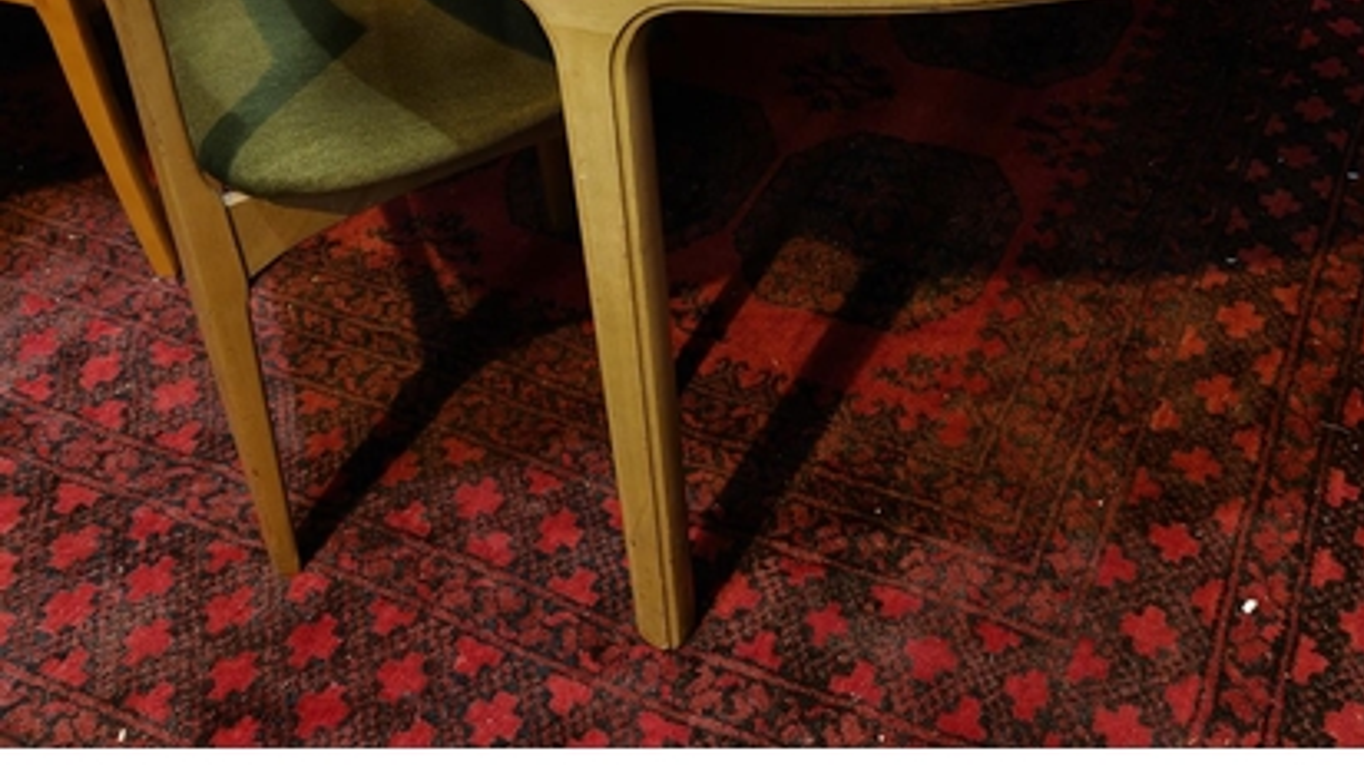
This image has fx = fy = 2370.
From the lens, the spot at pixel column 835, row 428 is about 8.1 ft away.
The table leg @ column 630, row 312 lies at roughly 6.7 ft from the camera.
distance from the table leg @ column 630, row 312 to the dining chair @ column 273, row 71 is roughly 1.4 ft
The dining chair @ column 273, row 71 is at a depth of 7.2 ft.
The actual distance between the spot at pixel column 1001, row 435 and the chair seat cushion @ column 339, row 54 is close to 2.6 ft.
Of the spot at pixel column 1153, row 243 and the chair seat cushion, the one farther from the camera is the spot at pixel column 1153, row 243.
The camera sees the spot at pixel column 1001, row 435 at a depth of 8.1 ft.
